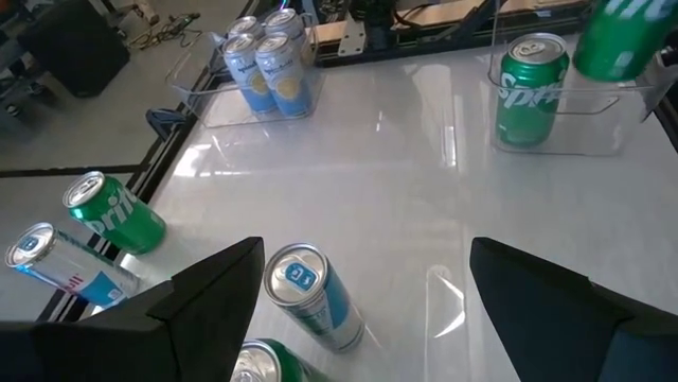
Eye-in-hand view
Making a two-panel strip of the soda can at (302, 282) and the green can at (104, 206) arranged as they are in the photo, which panel goes on the left, the green can at (104, 206) or the soda can at (302, 282)? Answer in JSON.

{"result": "the green can"}

From the camera's view, to catch the soda can at (302, 282) before it topples sideways into the green can at (104, 206), put the support on its right or left side? Answer in JSON.

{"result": "left"}

Trimming the image upward from its lower edge, which of the green can at (104, 206) or the soda can at (302, 282) is the last to be trimmed off? Answer in JSON.

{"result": "the green can"}

